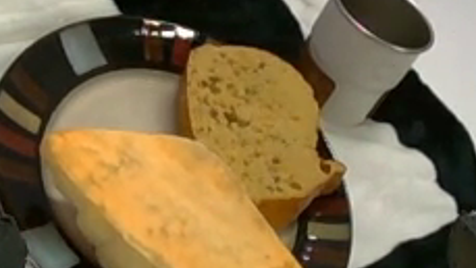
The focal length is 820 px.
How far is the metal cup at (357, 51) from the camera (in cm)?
55.5
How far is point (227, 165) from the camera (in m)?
0.464
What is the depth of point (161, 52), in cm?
51.0
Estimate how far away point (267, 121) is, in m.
0.493
